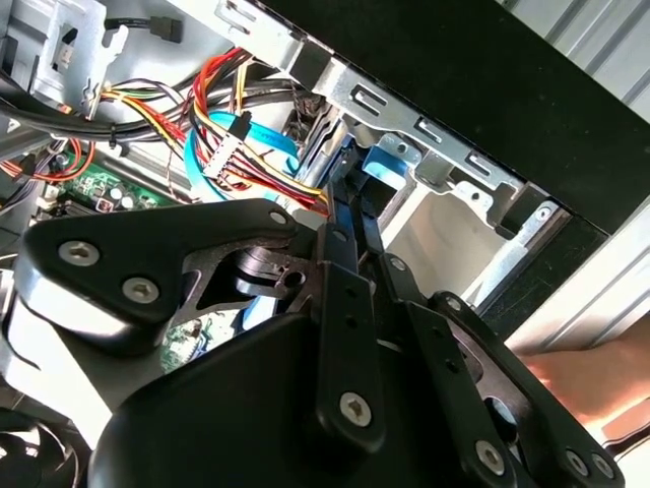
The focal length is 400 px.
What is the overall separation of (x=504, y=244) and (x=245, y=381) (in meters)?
0.12

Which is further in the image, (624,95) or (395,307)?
(624,95)

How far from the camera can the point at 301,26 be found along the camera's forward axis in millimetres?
114

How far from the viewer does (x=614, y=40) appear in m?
0.28

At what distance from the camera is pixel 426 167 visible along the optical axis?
157mm

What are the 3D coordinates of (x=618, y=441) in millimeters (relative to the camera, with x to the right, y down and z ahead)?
(282, 191, 381)

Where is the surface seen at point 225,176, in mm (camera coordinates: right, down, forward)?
(-39, -26, 158)

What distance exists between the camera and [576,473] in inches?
3.05

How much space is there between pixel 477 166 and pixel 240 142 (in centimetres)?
8.8

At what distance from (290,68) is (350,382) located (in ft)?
0.32

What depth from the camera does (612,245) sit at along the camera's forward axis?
0.36m

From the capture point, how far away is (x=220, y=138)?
157mm

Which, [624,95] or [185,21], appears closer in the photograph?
[185,21]

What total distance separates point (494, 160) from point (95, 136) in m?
0.22

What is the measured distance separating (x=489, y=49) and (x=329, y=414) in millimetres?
112

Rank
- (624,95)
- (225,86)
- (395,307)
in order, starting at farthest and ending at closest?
(624,95)
(225,86)
(395,307)

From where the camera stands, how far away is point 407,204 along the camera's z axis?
0.530 feet

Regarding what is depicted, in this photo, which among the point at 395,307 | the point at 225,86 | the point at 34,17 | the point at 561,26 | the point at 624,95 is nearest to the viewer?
the point at 395,307

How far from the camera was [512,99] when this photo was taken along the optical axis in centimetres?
12.5

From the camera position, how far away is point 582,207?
14.2cm

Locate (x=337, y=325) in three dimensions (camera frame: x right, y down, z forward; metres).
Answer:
(0.003, 0.017, 0.080)

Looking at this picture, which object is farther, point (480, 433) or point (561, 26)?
point (561, 26)

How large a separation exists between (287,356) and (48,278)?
4.3 centimetres
